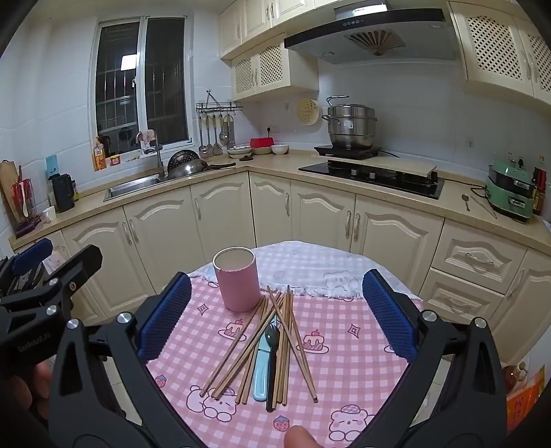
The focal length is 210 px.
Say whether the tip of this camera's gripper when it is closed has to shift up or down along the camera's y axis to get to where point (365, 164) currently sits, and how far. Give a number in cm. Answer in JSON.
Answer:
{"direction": "up", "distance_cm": 26.0}

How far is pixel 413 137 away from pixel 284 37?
1086 millimetres

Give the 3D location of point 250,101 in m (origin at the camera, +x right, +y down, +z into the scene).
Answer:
(-0.269, -1.093, 1.893)

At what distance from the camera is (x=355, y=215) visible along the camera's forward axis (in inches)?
36.04

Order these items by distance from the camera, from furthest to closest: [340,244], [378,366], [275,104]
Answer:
1. [275,104]
2. [340,244]
3. [378,366]

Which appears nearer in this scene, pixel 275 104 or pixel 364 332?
pixel 364 332

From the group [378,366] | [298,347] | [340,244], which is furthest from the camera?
[340,244]

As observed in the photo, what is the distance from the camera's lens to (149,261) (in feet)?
3.641

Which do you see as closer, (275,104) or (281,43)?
(281,43)

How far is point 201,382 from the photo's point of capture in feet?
0.782

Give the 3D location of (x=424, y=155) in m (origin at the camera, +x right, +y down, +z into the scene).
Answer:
(0.896, -0.347, 1.039)

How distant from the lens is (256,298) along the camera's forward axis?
0.402m

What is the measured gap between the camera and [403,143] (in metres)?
1.121

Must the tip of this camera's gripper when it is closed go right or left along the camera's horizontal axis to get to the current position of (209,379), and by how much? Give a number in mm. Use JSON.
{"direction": "left", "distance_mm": 107}

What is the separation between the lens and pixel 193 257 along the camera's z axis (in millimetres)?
1325

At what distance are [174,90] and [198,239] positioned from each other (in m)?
1.304

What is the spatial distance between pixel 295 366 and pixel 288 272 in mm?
252

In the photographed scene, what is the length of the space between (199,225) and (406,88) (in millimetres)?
1575

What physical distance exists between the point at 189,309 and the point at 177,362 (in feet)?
0.442

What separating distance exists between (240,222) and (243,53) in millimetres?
1453

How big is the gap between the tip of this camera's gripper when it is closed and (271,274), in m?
0.386

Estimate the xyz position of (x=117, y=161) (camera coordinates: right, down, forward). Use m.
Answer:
(-1.261, -0.398, 1.297)

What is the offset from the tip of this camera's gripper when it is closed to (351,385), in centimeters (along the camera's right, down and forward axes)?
(11.0, 22.1, 9.5)

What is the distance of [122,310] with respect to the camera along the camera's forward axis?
1014mm

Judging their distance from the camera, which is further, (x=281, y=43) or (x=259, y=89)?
(x=259, y=89)

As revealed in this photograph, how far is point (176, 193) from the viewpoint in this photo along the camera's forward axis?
3.759 feet

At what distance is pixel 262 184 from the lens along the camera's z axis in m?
1.371
